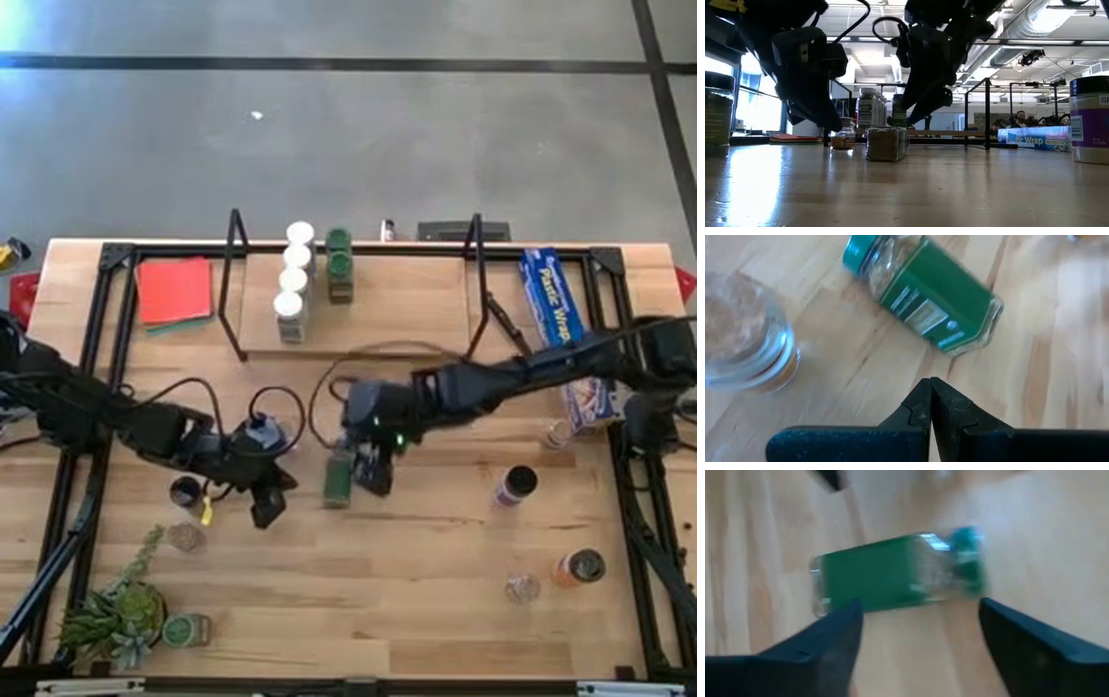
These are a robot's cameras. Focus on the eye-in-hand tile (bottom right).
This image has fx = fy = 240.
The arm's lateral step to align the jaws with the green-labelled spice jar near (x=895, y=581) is 1.3 cm to the left.
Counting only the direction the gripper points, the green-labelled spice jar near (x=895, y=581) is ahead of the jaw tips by 3.5 cm.
